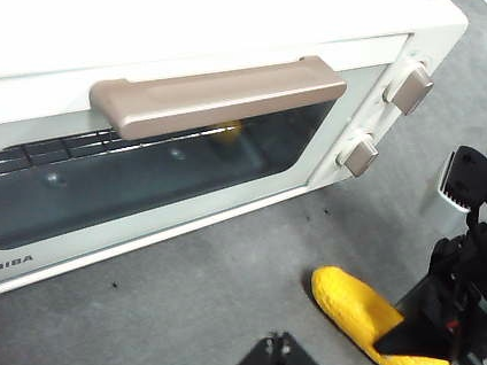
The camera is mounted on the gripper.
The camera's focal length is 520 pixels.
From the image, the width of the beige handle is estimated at 1.0 in.
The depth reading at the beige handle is 8.6 in.
